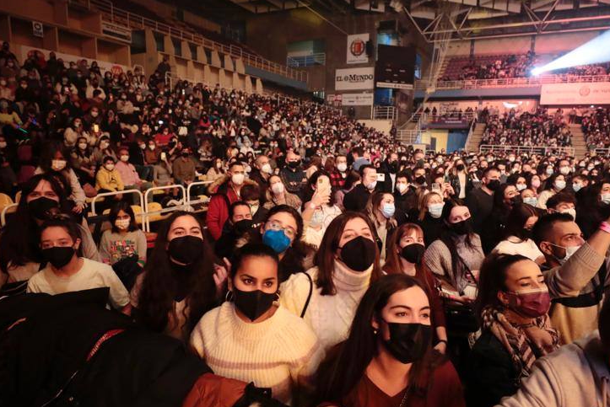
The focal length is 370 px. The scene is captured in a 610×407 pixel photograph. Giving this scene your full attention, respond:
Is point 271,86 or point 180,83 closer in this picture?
point 180,83

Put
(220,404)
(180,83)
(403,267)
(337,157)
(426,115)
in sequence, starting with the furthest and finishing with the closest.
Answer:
(426,115) > (180,83) > (337,157) > (403,267) > (220,404)

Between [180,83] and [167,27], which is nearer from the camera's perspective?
[180,83]

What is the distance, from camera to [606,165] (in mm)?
14295

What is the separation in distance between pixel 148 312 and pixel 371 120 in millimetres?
28110

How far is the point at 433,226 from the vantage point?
4.11 meters

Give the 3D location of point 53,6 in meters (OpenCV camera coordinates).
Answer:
(-10.07, -7.88, 15.08)

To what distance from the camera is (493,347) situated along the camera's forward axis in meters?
1.73

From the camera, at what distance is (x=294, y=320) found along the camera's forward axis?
1.93 meters

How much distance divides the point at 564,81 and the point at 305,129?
20425mm

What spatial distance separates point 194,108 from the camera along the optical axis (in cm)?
1500

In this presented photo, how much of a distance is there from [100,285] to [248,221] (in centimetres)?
142

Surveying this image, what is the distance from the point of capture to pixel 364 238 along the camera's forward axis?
2.34m

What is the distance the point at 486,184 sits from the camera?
19.9 ft

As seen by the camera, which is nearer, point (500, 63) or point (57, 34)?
point (57, 34)

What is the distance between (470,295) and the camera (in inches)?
121

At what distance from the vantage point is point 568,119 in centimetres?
2695

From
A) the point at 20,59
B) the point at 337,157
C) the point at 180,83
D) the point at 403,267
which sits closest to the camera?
the point at 403,267

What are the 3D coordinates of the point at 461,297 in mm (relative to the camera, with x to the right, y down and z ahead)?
(1263, 761, 2967)

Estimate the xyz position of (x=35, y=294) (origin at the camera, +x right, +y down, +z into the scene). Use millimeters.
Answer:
(-1273, 433, 1743)

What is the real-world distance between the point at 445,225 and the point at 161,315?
280cm

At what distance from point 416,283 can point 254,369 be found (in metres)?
0.87

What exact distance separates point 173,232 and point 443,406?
1953 millimetres
